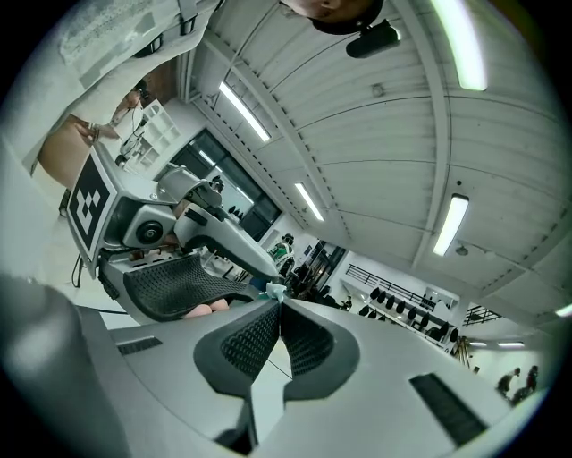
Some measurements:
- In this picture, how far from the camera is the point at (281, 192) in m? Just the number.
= 4.22
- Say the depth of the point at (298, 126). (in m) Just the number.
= 1.81
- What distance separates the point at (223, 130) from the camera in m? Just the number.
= 2.86
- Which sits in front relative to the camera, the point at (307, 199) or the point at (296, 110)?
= point at (296, 110)
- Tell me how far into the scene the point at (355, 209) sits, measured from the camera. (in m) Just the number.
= 2.63
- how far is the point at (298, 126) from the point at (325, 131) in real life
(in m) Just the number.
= 0.49
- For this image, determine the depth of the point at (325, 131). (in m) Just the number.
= 1.61
